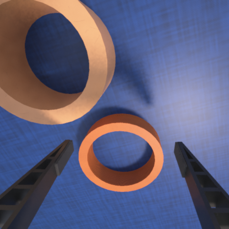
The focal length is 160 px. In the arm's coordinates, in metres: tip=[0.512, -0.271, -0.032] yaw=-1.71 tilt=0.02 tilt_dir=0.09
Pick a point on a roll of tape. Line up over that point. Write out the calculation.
Roll of tape: at (116, 177)
Going straight down, the gripper lands at: (126, 127)
Offset right in the picture ≈ -0.014 m
Offset up in the picture ≈ -0.079 m
Picture right, in the arm's axes = (cos(yaw), sin(yaw)) = (cos(-1.71), sin(-1.71)) = (-0.139, -0.990)
Picture up, in the arm's axes = (-sin(yaw), cos(yaw)) = (0.990, -0.139)
Move = offset right × picture right + offset up × picture up = -0.014 × (-0.139, -0.990) + (-0.079) × (0.990, -0.139) = (-0.076, 0.025) m
Goal = tip + move = (0.512, -0.271) + (-0.076, 0.025) = (0.436, -0.246) m
Length of the move = √((-0.076)² + 0.025²) = 0.080 m
Lined up before moving (within 0.02 m)? 0.080 ≥ 0.02, so no
